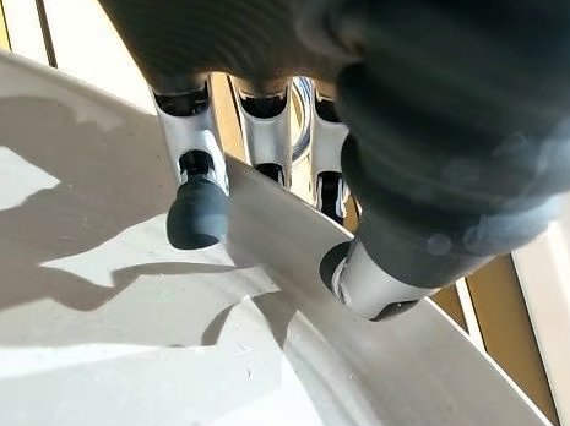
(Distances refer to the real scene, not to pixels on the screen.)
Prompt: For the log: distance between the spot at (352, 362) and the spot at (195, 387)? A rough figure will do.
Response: About 6 cm.

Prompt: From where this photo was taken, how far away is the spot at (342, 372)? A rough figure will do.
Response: About 12 cm.

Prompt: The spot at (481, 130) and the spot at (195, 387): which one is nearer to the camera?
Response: The spot at (481, 130).

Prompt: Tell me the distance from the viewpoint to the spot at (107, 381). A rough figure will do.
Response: About 13 cm.

